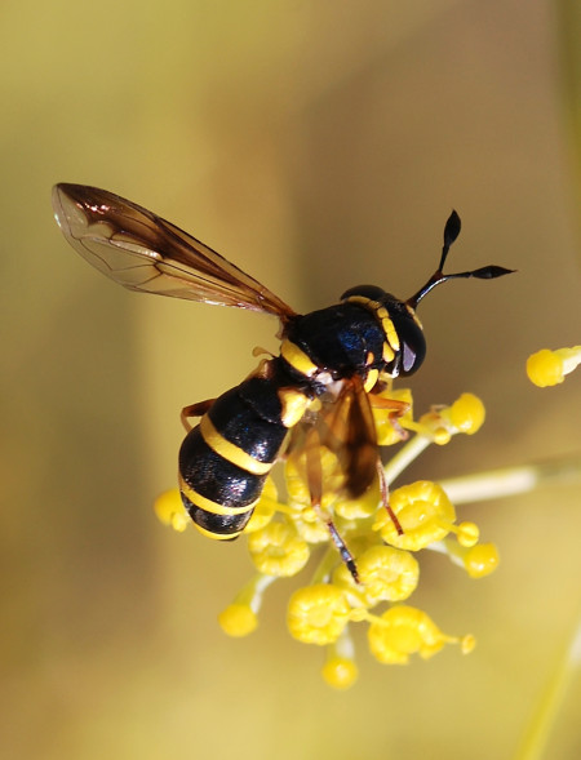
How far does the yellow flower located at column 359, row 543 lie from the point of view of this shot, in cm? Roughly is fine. 5 centimeters from the camera.
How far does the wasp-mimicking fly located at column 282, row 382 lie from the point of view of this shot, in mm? It's 49 millimeters away.
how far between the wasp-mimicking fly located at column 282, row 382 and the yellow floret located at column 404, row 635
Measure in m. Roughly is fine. Around 0.01 meters, point to point.
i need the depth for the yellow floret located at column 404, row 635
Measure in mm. About 54 millimeters from the camera.
